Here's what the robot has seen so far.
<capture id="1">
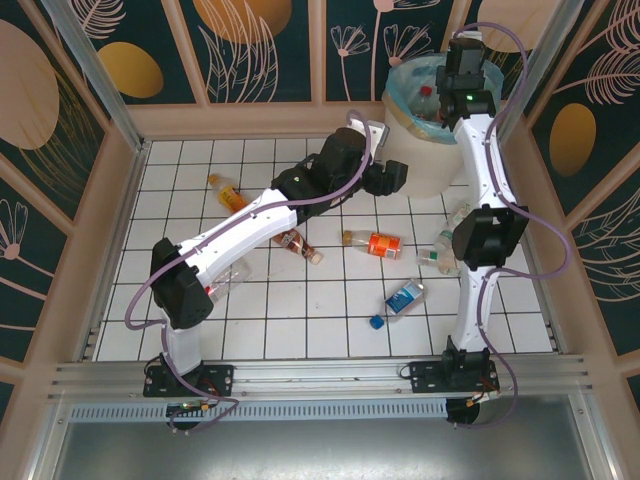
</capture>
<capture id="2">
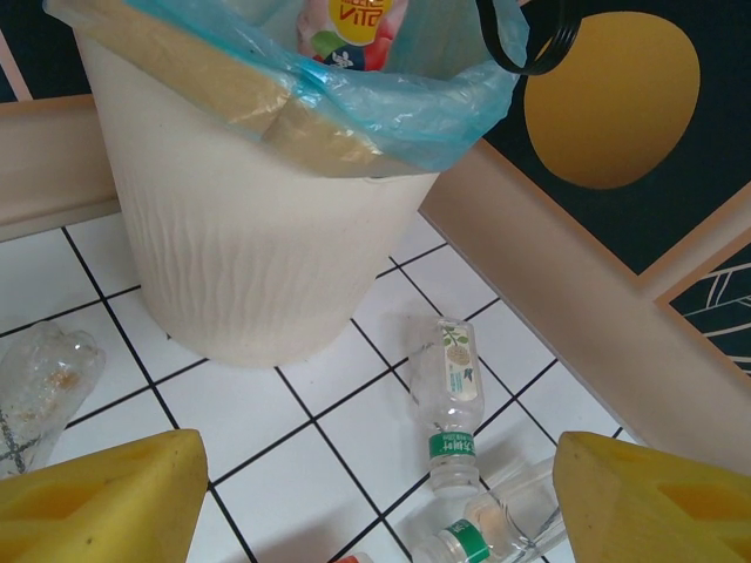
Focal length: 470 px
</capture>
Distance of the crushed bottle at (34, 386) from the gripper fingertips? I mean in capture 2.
approx. 0.39 m

